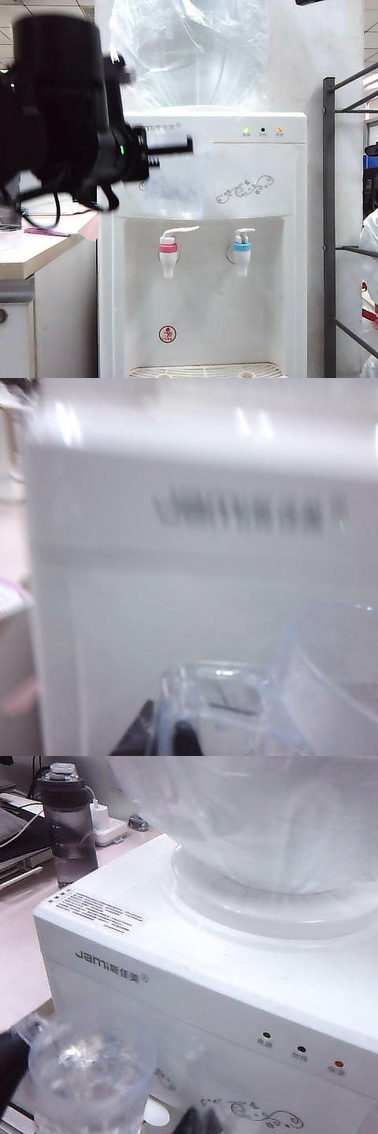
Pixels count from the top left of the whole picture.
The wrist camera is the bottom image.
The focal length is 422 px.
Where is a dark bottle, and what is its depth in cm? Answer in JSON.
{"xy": [68, 817], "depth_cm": 65.4}
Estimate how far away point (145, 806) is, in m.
0.29
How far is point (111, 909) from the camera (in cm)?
33.2
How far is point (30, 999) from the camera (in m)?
0.53
